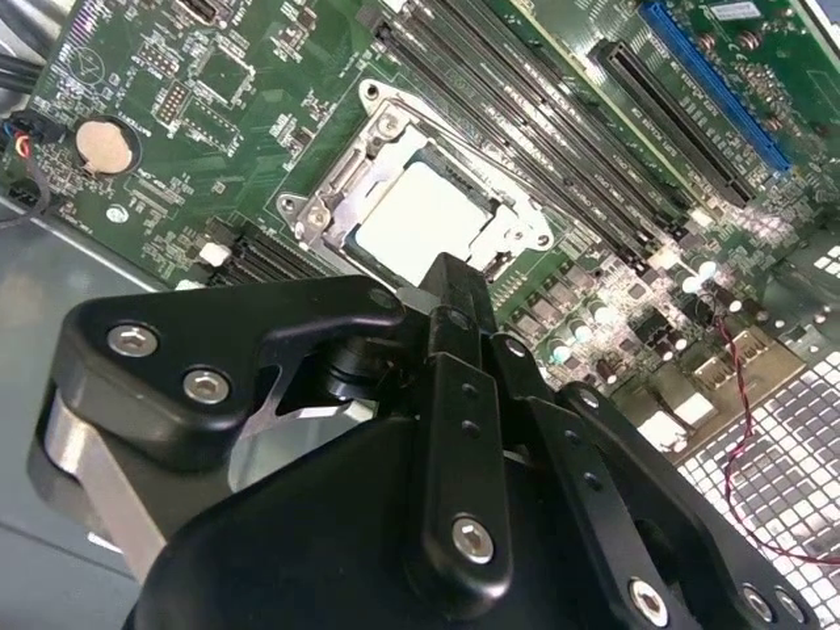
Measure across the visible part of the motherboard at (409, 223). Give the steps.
Real span ~ 33.1 cm
Endpoints: (67, 223), (820, 223)
Span in the image = 820 - 67 = 753 px
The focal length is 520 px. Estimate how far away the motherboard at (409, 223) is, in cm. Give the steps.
Distance = focal length * real span / span in the image = 520 * 33.1 / 753 = 22.9 cm
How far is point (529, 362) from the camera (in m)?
0.124
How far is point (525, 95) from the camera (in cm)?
19.9
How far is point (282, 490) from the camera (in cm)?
6.6
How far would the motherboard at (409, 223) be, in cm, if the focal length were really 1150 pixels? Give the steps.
Distance = focal length * real span / span in the image = 1150 * 33.1 / 753 = 50.6 cm
